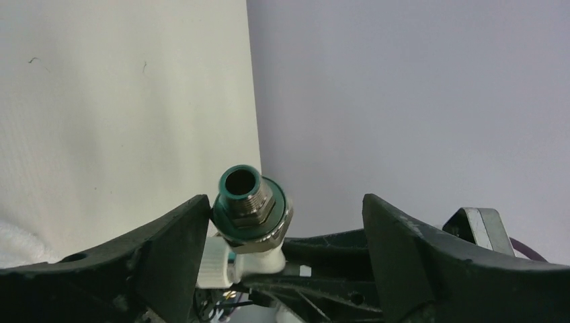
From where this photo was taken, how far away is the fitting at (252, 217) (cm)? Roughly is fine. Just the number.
13
